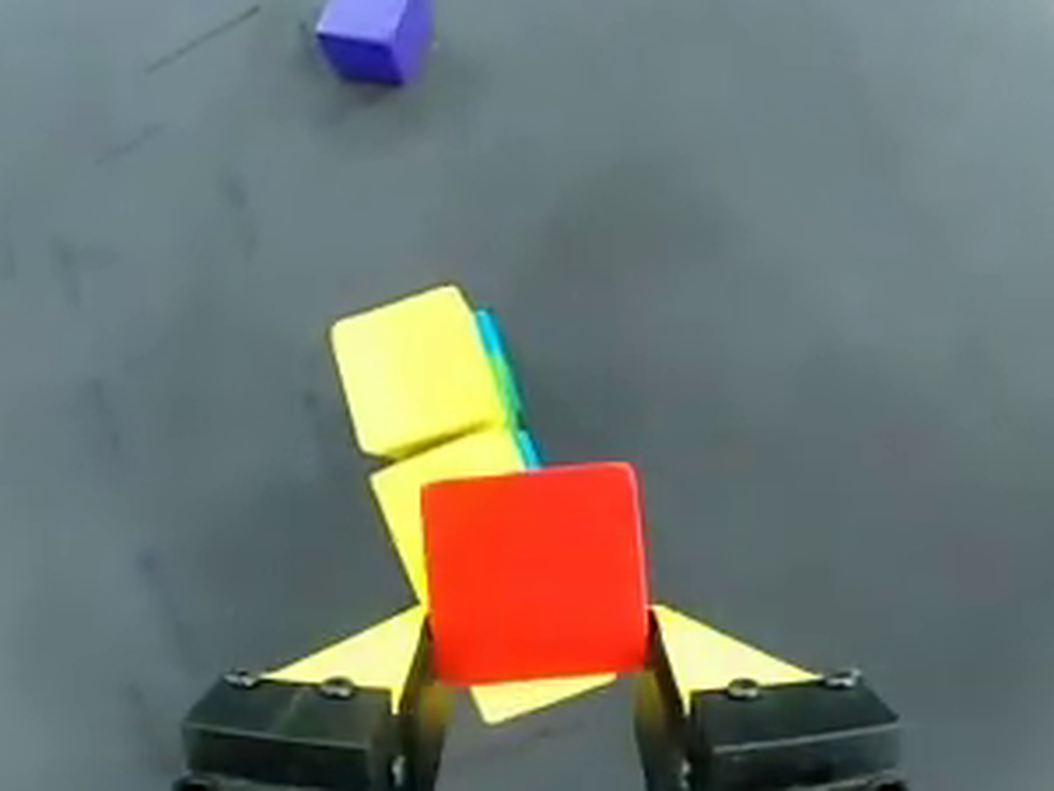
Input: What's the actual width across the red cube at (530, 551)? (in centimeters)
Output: 3.2 cm
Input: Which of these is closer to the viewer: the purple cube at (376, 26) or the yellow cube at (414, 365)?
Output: the yellow cube
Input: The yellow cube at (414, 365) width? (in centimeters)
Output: 3.2 cm
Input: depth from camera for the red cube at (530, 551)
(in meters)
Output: 0.105 m
